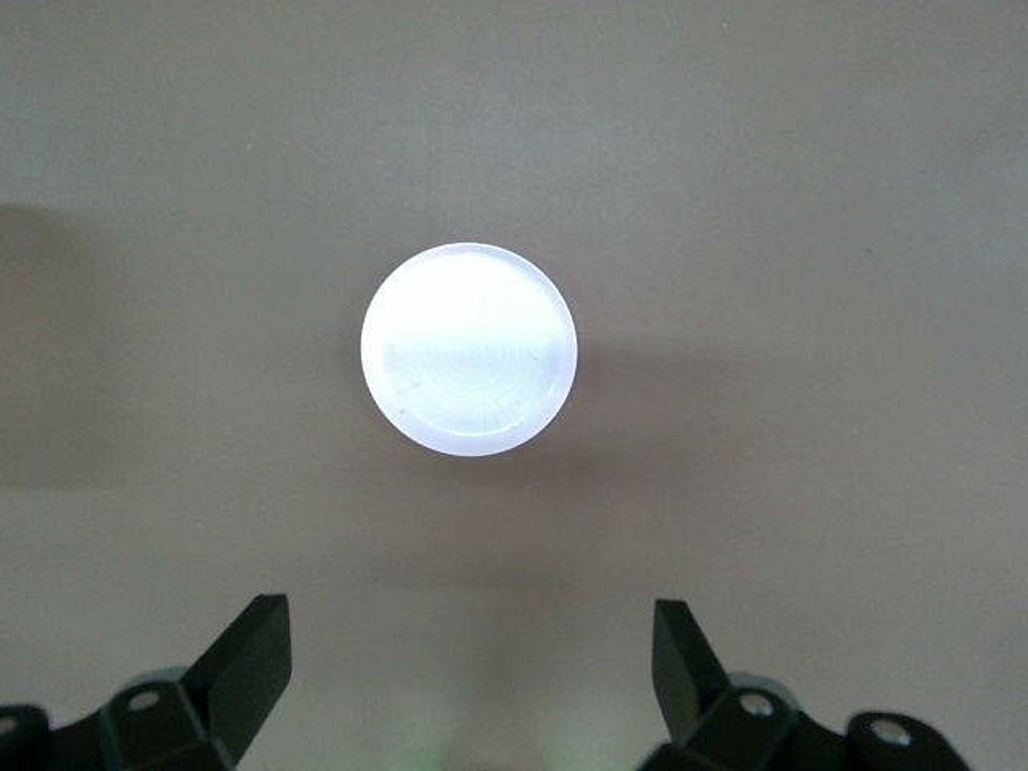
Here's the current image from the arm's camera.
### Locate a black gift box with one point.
I can't see the black gift box here.

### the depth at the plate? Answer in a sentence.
The camera is separated from the plate by 54.7 cm.

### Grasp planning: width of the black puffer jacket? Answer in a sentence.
No black puffer jacket in view, so I can't say.

